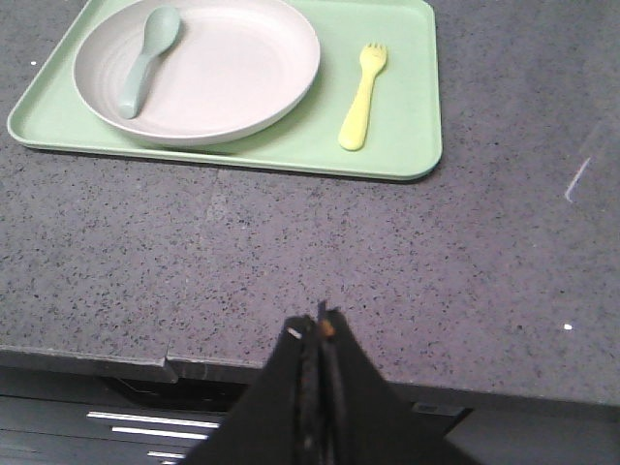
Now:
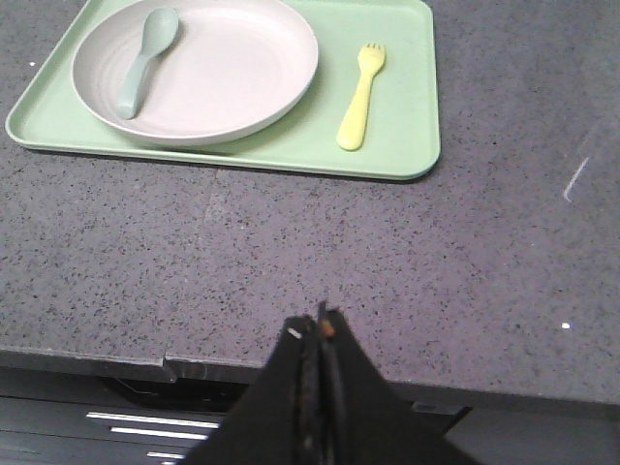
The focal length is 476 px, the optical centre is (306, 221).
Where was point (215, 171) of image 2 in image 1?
[217, 171]
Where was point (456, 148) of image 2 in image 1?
[458, 148]
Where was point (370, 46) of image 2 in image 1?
[372, 45]
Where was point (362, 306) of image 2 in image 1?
[364, 307]
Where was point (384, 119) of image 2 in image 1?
[385, 119]
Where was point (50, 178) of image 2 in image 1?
[52, 178]
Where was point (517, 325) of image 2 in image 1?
[519, 327]
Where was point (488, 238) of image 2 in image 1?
[490, 239]
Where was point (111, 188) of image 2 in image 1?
[113, 187]
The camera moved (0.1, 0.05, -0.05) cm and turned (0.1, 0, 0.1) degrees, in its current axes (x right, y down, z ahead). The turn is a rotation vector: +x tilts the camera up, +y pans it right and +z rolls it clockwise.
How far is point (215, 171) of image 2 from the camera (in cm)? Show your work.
Match in image 1: (217, 171)
Lens distortion: small
Corrected for the turn = (217, 171) rotated by (-0.1, 0, -0.1) degrees = (217, 172)
Shift in x = 217 - 215 = 2 px, too small to triangulate
Estimated depth: about 40.0 cm
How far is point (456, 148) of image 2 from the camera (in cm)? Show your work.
Match in image 1: (458, 148)
Lens distortion: small
Corrected for the turn = (458, 148) rotated by (-0.1, 0, -0.1) degrees = (458, 149)
Shift in x = 458 - 456 = 2 px, too small to triangulate
Estimated depth: about 41.3 cm
